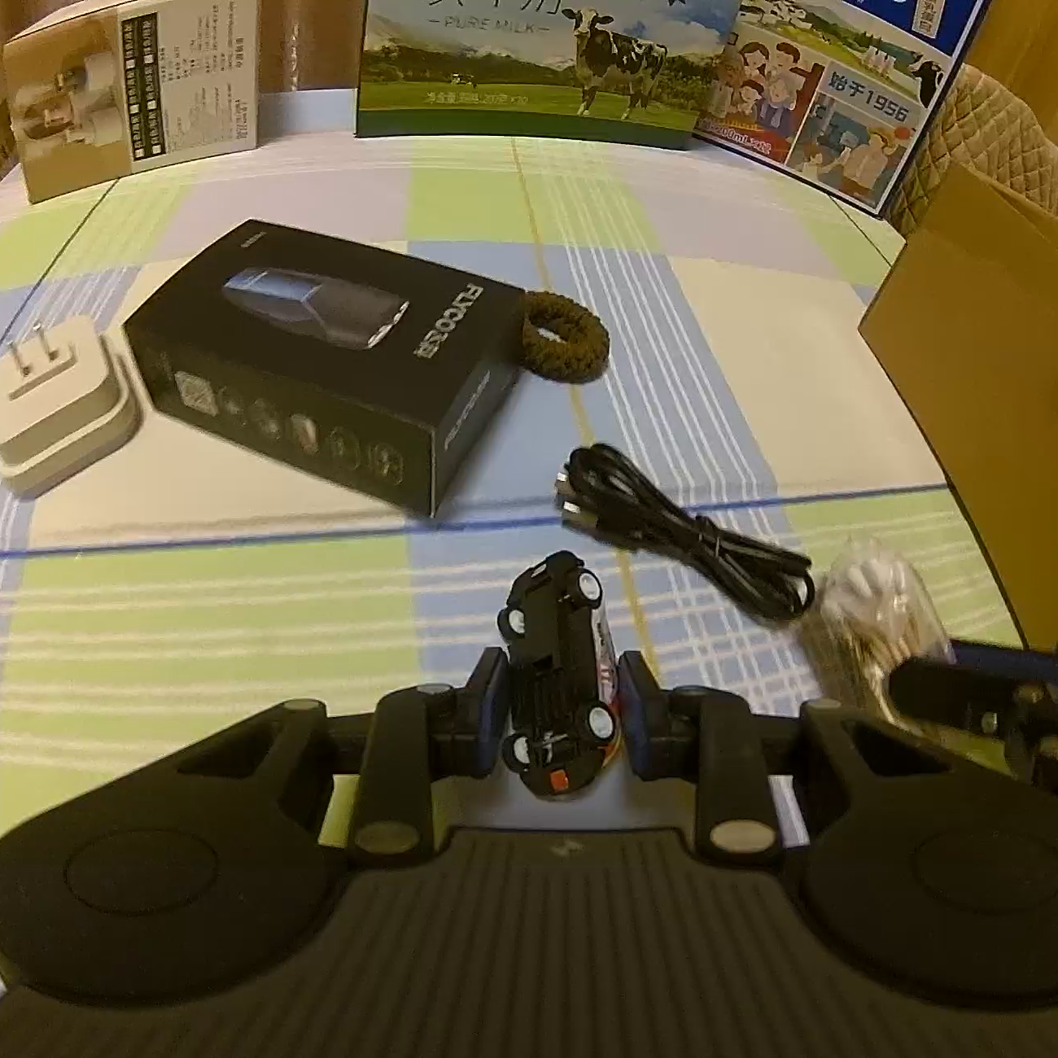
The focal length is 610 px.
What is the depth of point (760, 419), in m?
0.26
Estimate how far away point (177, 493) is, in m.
0.18
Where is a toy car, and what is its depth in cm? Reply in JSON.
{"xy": [562, 679], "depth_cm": 14.3}
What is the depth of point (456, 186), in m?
0.33
